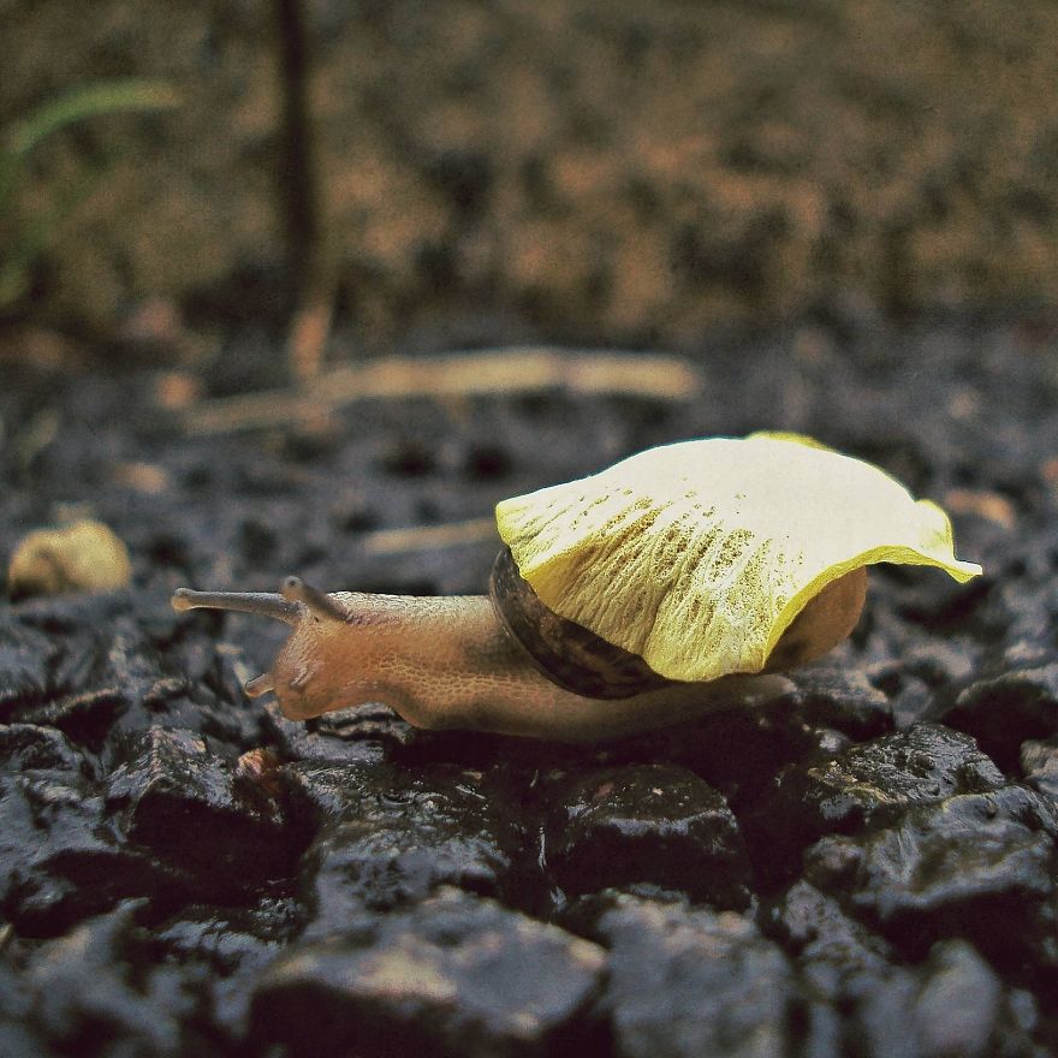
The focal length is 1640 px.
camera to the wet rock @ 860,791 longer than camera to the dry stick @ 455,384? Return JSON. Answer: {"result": false}
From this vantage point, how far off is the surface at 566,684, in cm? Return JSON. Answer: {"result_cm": 9.9}
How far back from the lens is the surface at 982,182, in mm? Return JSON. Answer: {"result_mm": 193}
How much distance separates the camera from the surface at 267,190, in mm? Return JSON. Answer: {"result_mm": 184}
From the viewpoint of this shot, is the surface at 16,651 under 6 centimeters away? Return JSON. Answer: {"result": false}
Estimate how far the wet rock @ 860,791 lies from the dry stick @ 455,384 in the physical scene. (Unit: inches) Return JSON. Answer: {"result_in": 3.6}
